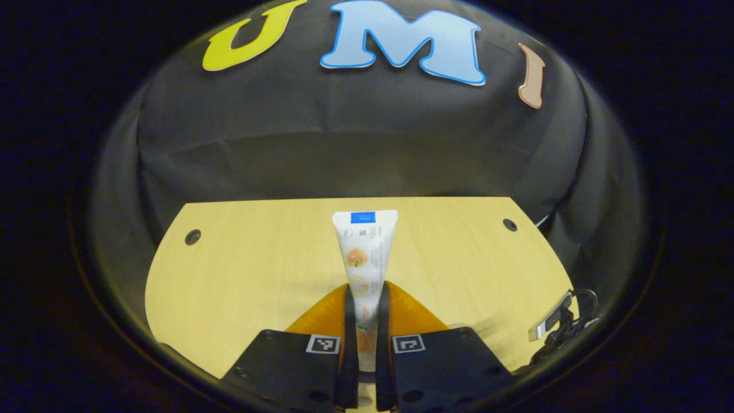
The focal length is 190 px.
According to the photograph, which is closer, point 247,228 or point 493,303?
point 493,303

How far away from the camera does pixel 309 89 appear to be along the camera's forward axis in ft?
0.934

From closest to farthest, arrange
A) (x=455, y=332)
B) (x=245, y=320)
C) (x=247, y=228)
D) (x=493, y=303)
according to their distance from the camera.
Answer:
(x=455, y=332)
(x=245, y=320)
(x=493, y=303)
(x=247, y=228)

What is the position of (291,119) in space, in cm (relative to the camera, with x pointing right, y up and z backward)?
(-16.3, 22.8, -32.7)

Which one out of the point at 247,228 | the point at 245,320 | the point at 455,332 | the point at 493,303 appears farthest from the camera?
the point at 247,228

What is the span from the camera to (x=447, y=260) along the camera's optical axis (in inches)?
13.99

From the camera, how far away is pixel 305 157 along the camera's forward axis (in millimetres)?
398

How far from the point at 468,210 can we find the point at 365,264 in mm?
497

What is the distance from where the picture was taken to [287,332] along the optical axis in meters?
0.067

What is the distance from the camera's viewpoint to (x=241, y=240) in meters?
0.342

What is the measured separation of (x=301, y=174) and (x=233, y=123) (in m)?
0.242

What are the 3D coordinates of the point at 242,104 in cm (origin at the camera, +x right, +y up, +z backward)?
(-28.4, 28.0, -27.7)

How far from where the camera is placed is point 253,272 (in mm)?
289

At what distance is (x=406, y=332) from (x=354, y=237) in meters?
0.068

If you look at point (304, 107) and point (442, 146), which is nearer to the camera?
point (304, 107)

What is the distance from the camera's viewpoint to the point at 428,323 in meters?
0.083

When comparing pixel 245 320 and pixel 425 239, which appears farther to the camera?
pixel 425 239

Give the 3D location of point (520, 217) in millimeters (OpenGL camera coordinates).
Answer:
(557, -22, -496)

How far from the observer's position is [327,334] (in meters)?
0.076

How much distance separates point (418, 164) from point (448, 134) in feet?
0.380

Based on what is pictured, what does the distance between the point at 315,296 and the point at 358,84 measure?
46.0 cm

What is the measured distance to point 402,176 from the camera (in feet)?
1.496

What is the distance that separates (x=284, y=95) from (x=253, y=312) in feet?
1.576
